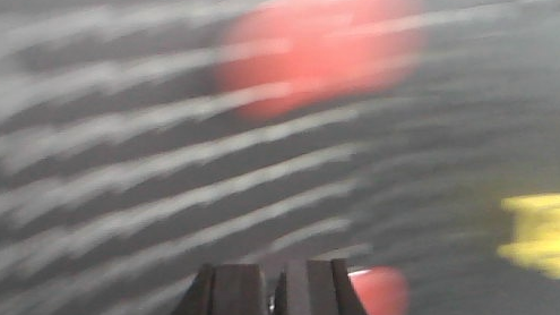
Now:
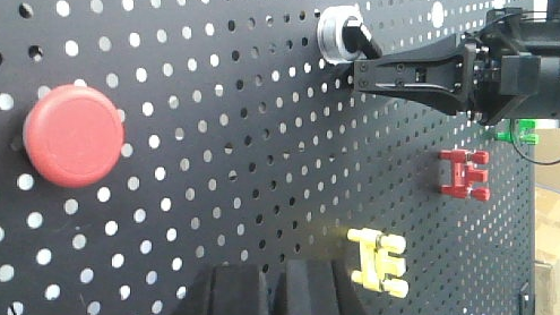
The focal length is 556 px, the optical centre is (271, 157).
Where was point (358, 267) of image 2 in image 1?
[508, 242]
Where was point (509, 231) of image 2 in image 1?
out of view
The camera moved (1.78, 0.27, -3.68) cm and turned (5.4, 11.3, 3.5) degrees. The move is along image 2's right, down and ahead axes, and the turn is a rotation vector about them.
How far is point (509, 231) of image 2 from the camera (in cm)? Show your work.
Same point in image 1: out of view, so can't triangulate
Depth ≈ 66.2 cm
